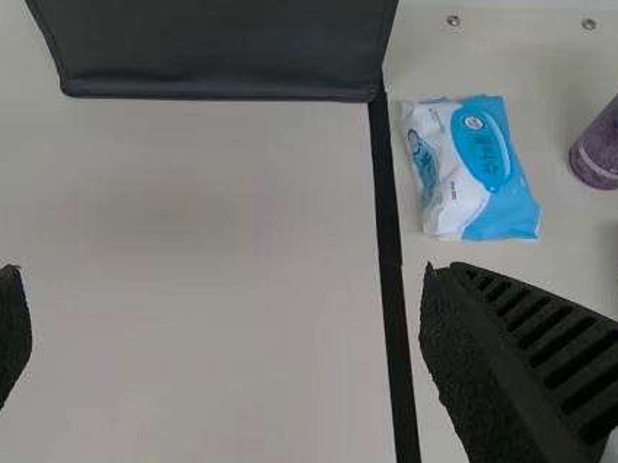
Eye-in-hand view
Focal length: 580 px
Of right or left, which half of the picture lacks the wipes pack?
=> left
If a printed copy of the photo were rotated by 180 degrees once, where would the wipes pack be, left or right?
=> left
